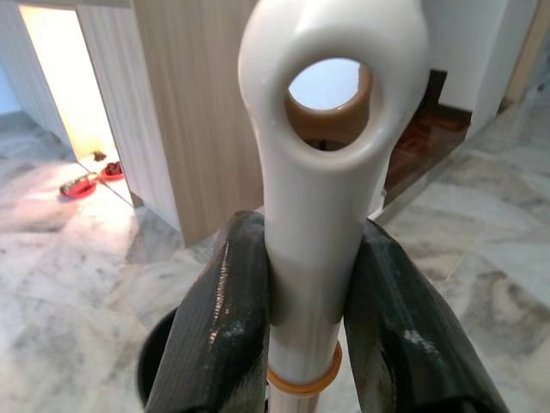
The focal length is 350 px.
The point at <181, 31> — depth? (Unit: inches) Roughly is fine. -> 36in
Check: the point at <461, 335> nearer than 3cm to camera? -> No
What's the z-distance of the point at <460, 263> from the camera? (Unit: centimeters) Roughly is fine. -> 117cm
